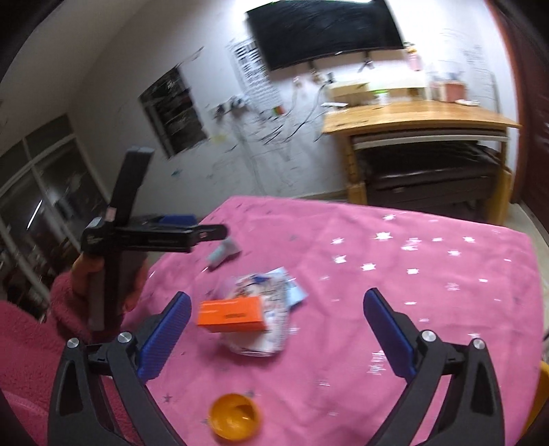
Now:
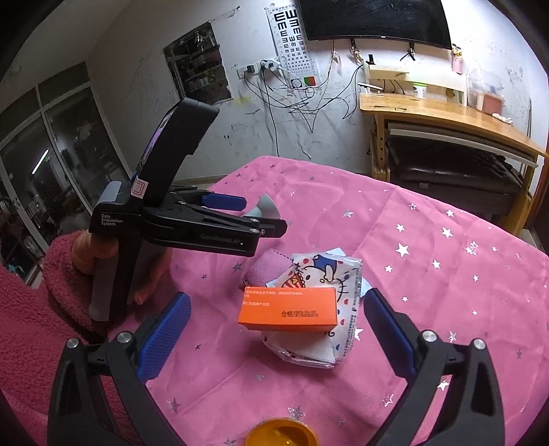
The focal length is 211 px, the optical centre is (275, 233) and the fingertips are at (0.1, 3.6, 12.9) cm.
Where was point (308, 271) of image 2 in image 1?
[252, 287]
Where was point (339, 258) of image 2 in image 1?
[272, 275]
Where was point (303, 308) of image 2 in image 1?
[238, 311]
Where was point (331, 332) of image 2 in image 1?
[269, 329]
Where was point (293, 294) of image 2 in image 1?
[233, 302]
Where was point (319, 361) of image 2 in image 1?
[261, 352]
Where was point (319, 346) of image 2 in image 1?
[260, 340]
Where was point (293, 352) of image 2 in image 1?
[243, 347]
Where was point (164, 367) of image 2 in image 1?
[163, 367]
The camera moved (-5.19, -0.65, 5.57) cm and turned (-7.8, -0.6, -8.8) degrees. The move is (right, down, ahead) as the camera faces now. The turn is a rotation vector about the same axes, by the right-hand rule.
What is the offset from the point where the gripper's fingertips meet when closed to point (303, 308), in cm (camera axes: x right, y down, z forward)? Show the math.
Same point in image 1: (238, 311)
Lens distortion: too large to triangulate
Depth by eye ≈ 11.2 cm
Right of the camera ≈ 1.6 cm
Down from the camera ≈ 4.2 cm
Offset = (right, down, depth) − fingertips = (1.6, 4.2, 11.2) − (0.1, 3.6, 12.9) = (1.5, 0.6, -1.7) cm
Between the fingers? yes
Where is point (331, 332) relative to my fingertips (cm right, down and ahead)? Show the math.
Same point in image 1: (269, 329)
Lens distortion: too large to triangulate
Depth by eye ≈ 12.3 cm
Right of the camera ≈ 3.7 cm
Down from the camera ≈ 6.4 cm
Offset = (right, down, depth) − fingertips = (3.7, 6.4, 12.3) − (0.1, 3.6, 12.9) = (3.6, 2.8, -0.6) cm
Between the fingers? no
